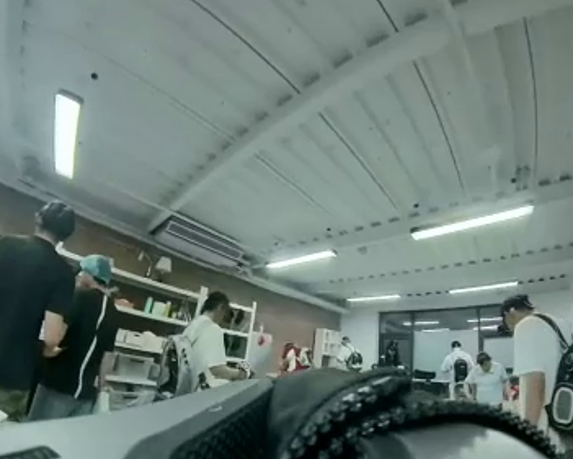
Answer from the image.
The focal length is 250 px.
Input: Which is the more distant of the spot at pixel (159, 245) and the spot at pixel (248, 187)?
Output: The spot at pixel (159, 245).
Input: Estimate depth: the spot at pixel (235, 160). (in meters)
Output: 2.05 m.
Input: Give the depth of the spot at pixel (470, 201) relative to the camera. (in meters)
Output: 2.35 m.
